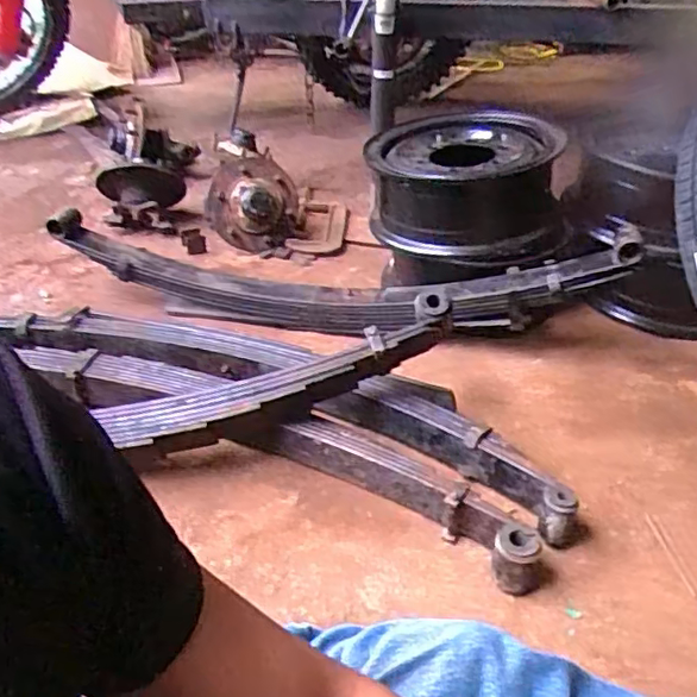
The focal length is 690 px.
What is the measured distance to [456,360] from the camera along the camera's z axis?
4.623 ft

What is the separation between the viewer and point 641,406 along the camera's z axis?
1270 mm

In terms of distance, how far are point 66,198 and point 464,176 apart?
1218 millimetres

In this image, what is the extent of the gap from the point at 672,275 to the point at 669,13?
709mm

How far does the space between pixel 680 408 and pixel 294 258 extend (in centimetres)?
95.1

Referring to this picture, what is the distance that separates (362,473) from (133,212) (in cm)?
107.6

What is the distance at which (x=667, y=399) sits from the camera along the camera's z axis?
4.223 feet

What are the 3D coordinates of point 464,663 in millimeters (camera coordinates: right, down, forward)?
(93, 252, 551)

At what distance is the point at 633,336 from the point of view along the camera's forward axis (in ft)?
4.801

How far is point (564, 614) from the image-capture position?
93.7 cm

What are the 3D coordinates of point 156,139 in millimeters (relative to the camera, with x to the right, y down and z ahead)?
(-584, -634, 2087)

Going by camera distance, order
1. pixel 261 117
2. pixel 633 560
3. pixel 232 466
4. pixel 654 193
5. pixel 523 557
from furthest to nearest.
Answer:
pixel 261 117
pixel 654 193
pixel 232 466
pixel 633 560
pixel 523 557

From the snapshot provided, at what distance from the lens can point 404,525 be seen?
3.435 ft

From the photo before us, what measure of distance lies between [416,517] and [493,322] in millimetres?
469

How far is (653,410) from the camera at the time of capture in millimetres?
1261

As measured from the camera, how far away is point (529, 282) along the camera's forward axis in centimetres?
130.1

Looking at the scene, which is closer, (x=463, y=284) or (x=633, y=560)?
(x=633, y=560)

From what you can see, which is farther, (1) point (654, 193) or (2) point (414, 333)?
(1) point (654, 193)

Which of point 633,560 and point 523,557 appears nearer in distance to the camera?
point 523,557

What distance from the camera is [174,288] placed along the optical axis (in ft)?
4.938

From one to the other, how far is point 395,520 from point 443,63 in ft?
7.022

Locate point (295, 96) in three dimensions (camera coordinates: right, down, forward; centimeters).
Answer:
(-20.1, -95.5, 260.7)

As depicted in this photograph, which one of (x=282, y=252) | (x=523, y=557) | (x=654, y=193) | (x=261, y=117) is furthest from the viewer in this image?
(x=261, y=117)
